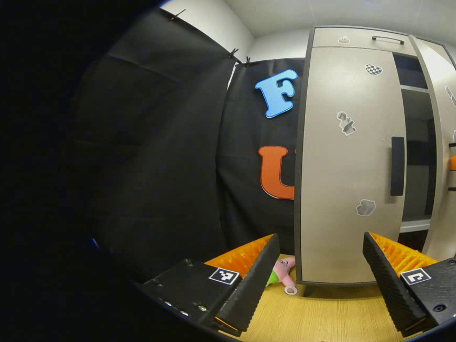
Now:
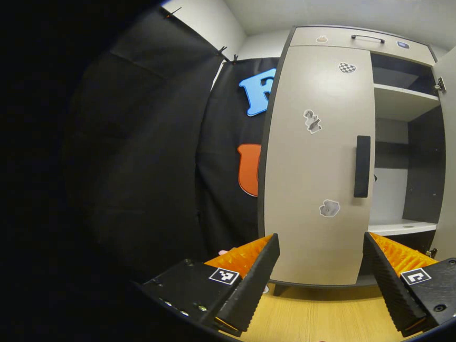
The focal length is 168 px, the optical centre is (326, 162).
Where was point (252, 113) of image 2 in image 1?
[270, 115]
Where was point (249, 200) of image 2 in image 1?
[274, 202]
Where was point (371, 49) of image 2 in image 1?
[392, 50]
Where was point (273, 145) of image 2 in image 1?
[308, 148]
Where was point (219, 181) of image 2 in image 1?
[241, 184]
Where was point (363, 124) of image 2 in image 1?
[394, 125]
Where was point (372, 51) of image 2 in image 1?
[394, 53]
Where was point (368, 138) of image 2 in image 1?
[401, 139]
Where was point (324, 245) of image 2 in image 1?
[360, 244]
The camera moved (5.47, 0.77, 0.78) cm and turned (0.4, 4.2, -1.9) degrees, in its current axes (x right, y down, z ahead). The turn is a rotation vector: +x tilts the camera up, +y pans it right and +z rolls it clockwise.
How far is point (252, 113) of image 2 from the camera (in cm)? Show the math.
In image 1: (270, 115)
Lens distortion: too large to triangulate
Depth ≈ 81.0 cm
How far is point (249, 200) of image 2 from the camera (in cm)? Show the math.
In image 1: (274, 202)
Lens distortion: too large to triangulate
Depth ≈ 76.7 cm
